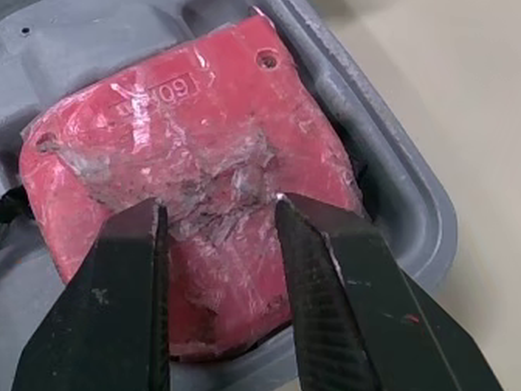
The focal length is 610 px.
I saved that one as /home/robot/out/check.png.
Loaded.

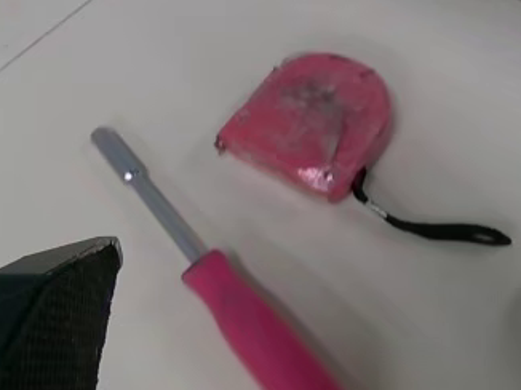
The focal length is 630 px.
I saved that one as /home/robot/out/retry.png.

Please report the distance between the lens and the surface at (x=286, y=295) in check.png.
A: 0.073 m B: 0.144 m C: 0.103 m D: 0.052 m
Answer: C
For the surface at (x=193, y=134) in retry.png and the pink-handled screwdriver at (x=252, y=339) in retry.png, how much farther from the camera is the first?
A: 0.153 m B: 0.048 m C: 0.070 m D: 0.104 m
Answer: C
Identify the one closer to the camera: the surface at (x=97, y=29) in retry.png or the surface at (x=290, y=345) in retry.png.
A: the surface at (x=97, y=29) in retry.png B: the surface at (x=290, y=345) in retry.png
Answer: B
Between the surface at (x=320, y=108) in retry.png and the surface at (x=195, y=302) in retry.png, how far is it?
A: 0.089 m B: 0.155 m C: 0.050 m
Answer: A
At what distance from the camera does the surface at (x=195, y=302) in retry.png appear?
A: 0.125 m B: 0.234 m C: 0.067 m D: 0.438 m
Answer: B
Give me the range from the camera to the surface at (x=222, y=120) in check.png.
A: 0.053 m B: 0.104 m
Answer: B
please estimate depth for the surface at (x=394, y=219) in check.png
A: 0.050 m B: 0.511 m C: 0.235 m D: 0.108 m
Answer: D
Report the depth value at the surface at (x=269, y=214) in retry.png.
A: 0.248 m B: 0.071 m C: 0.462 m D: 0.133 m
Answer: A
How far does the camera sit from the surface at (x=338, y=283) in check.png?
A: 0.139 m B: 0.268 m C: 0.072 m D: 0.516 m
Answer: C
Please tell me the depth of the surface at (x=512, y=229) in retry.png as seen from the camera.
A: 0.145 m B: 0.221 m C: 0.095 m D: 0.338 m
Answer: B
